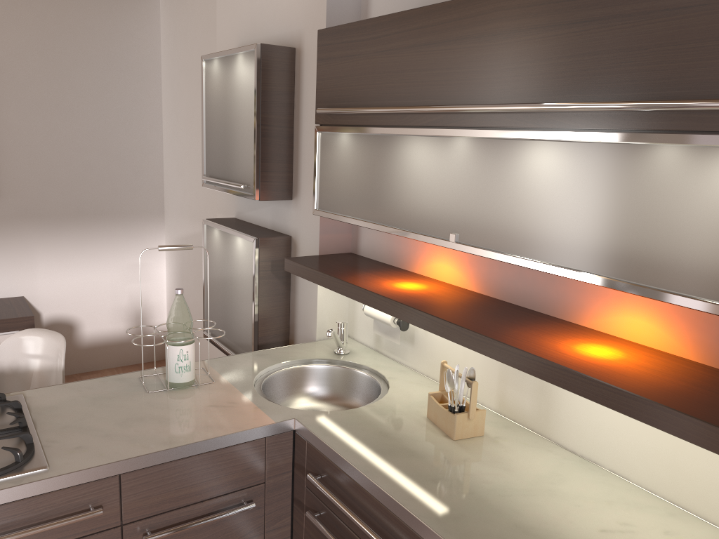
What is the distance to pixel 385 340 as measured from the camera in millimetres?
2365

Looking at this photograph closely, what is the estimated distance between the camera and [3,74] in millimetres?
3790

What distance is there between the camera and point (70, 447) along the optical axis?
1596mm

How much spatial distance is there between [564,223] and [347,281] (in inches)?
34.4

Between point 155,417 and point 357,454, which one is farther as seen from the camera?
point 155,417

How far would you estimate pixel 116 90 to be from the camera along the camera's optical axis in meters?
4.17

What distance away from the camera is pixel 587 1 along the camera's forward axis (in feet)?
3.90

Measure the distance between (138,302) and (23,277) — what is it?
2.53ft

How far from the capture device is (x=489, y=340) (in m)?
1.50

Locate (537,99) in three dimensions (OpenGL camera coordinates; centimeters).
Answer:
(37, 36, -131)

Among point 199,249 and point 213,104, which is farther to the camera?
point 199,249

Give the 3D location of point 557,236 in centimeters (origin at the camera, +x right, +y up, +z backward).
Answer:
(41, 7, -130)

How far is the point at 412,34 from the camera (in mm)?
1617

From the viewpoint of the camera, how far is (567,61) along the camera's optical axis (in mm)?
1237

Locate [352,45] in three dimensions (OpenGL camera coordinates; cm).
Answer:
(-2, 66, -185)

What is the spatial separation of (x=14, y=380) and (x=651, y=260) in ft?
8.50

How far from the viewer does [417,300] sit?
5.96 ft

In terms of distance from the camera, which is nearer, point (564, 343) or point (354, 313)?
point (564, 343)

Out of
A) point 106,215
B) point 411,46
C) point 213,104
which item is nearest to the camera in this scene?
point 411,46

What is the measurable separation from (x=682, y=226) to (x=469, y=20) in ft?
2.28

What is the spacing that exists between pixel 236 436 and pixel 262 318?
93 centimetres

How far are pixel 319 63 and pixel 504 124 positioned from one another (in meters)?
0.84

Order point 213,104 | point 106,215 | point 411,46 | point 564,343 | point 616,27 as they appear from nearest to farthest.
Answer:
point 616,27, point 564,343, point 411,46, point 213,104, point 106,215
